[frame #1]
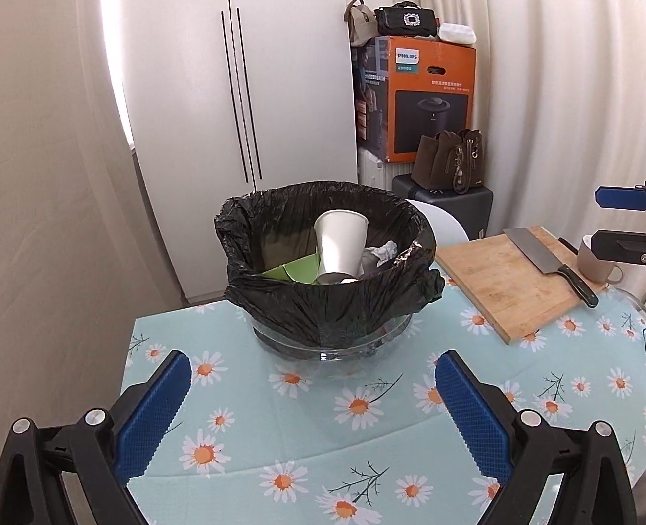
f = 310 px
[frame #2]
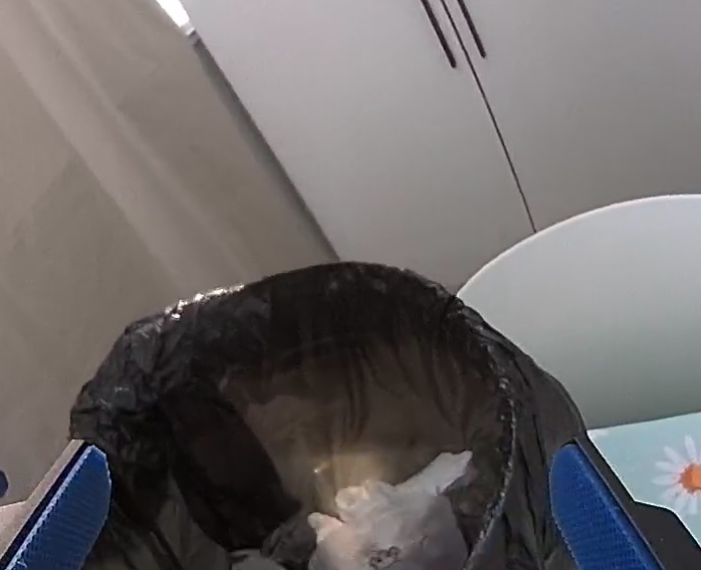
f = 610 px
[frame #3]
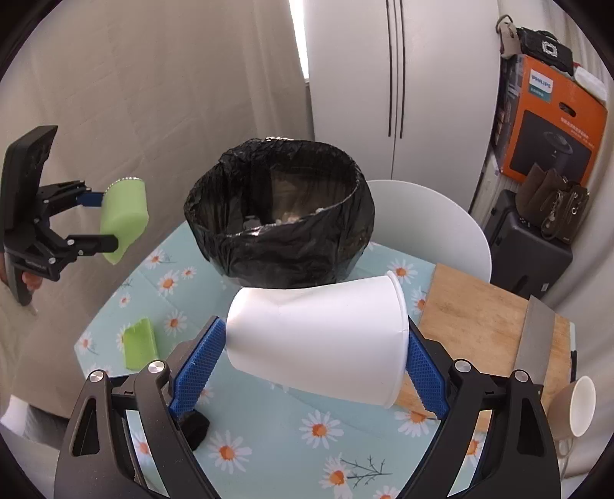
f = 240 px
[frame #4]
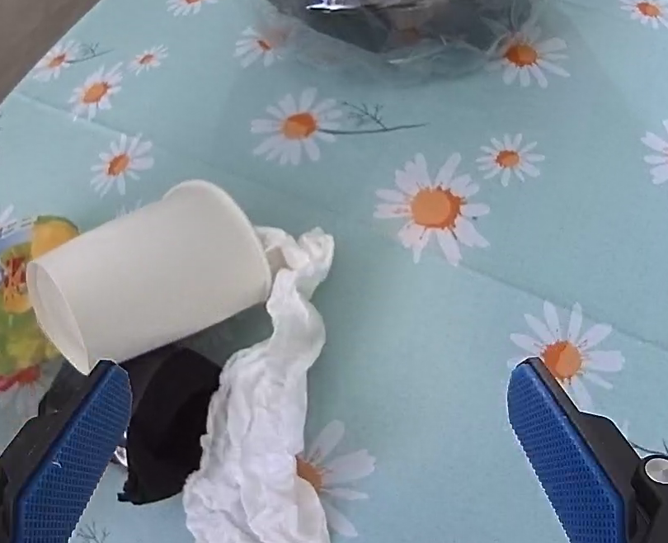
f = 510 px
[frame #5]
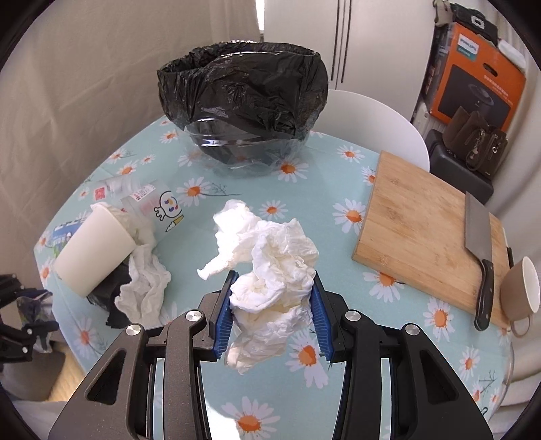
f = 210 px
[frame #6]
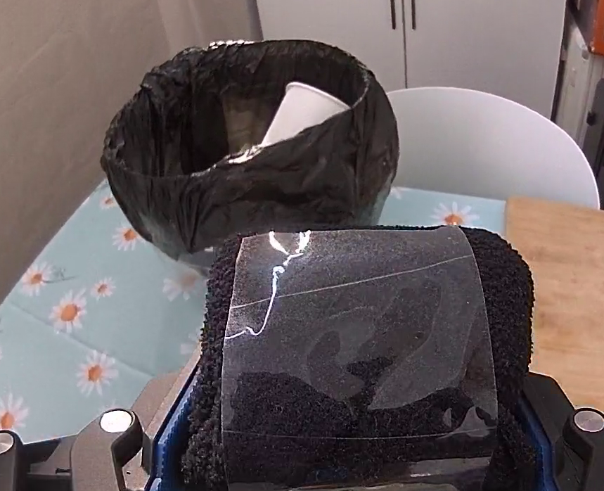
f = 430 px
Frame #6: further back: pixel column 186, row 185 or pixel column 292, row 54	pixel column 292, row 54
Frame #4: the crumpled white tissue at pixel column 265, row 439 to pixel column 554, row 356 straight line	0.134 meters
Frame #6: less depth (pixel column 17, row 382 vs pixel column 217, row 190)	pixel column 217, row 190
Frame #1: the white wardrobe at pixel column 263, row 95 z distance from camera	1.131 meters
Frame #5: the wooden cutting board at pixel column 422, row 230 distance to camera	0.243 meters
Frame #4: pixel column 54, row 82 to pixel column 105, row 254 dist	0.333 meters
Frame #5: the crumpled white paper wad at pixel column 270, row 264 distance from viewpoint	0.098 meters
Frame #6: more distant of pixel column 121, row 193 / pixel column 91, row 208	pixel column 91, row 208
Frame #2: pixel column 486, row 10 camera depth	1.064 meters
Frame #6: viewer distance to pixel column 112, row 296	0.472 meters
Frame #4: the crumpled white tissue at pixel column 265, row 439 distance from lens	0.201 meters
